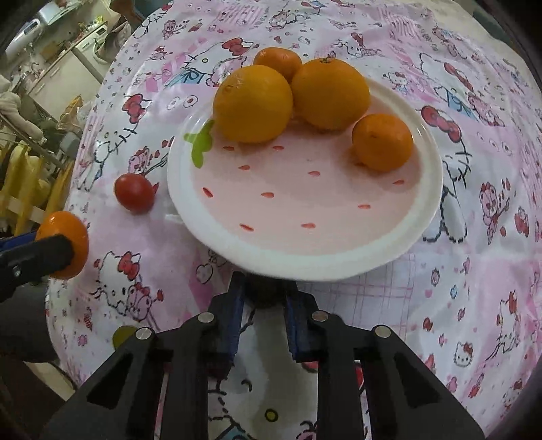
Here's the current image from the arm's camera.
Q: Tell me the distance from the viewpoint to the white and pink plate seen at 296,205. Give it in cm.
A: 13.5 centimetres
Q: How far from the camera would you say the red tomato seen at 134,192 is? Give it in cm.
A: 14.1 centimetres
